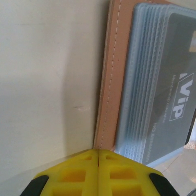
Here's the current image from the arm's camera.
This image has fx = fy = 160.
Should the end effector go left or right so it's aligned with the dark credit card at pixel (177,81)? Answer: right
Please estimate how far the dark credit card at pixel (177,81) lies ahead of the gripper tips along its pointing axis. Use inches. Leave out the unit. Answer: 0.7
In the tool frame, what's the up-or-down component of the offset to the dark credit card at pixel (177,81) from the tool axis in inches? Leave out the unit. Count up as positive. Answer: +1.6
